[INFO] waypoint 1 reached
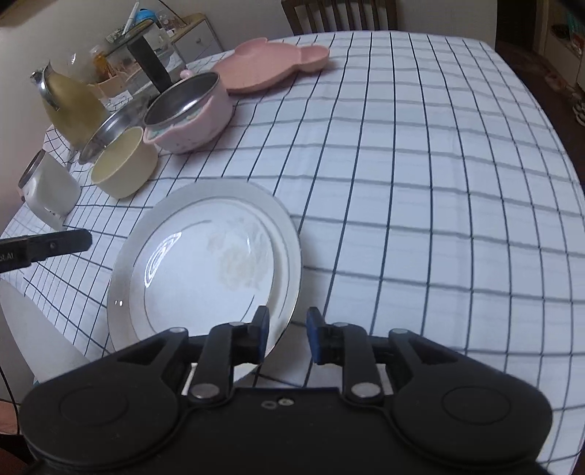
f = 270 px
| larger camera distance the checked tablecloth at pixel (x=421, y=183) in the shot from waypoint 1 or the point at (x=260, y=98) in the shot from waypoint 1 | The point at (x=260, y=98) in the shot from waypoint 1 |
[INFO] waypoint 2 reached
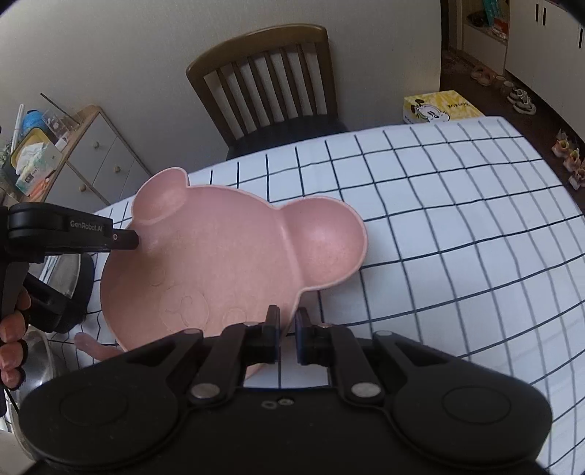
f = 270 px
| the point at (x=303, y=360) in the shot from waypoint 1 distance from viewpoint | 190 mm |
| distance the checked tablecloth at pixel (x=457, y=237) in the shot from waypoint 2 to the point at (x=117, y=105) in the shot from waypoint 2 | 1069 mm |
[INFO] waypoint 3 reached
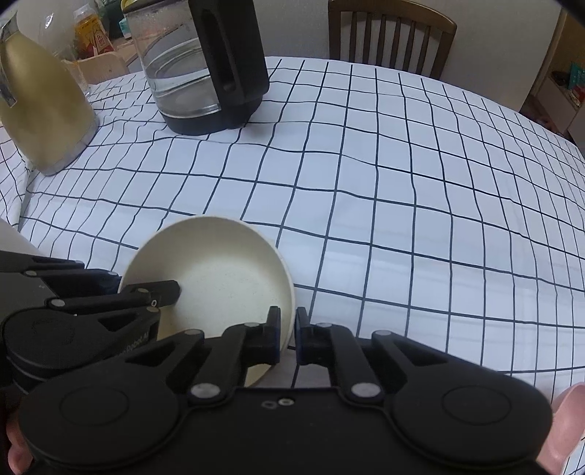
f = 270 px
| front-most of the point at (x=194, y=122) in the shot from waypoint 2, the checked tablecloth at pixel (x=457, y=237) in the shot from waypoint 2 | The checked tablecloth at pixel (x=457, y=237) in the shot from waypoint 2 |
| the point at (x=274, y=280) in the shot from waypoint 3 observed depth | 171 mm |
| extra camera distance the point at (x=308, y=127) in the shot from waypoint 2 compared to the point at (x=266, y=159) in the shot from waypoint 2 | 527 mm |
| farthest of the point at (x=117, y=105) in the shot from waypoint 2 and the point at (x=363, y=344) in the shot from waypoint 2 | The point at (x=117, y=105) in the shot from waypoint 2 |
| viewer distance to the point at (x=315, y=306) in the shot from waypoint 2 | 219 mm |
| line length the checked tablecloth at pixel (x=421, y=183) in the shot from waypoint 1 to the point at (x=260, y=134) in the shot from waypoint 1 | 202 mm |
